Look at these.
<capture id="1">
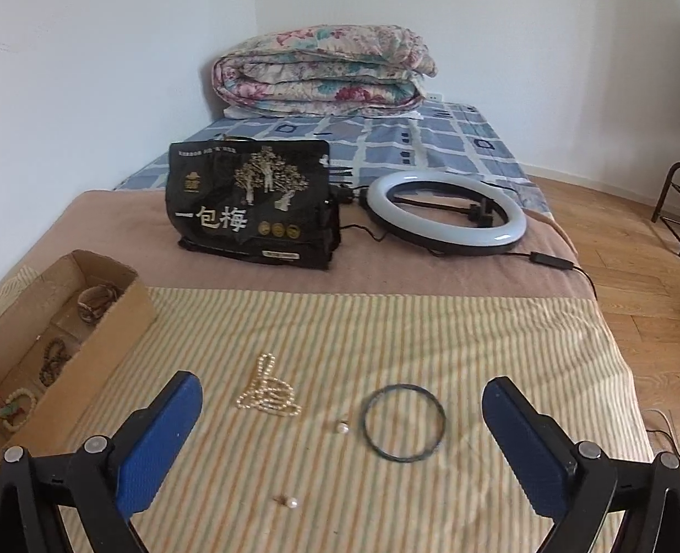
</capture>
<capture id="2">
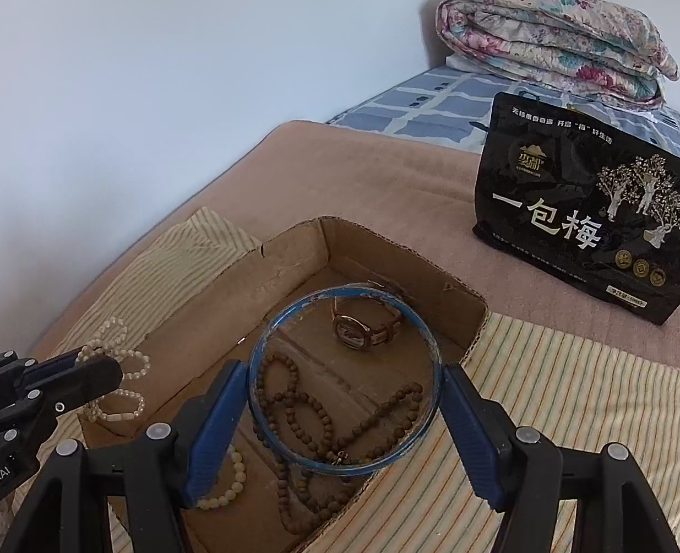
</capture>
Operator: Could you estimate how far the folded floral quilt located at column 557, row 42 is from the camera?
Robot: The camera is separated from the folded floral quilt located at column 557, row 42 by 64.1 cm.
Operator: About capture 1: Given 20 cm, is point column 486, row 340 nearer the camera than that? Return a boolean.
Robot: false
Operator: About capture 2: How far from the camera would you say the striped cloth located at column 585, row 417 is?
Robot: The z-distance from the camera to the striped cloth located at column 585, row 417 is 18.9 cm.
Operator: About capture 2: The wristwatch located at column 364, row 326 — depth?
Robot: The distance from the camera to the wristwatch located at column 364, row 326 comes out to 25.2 cm.
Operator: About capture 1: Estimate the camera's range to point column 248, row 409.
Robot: Looking through the camera, point column 248, row 409 is about 27.3 cm away.
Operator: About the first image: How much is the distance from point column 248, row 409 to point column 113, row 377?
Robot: In the real scene, point column 248, row 409 and point column 113, row 377 are separated by 15.8 cm, point to point.
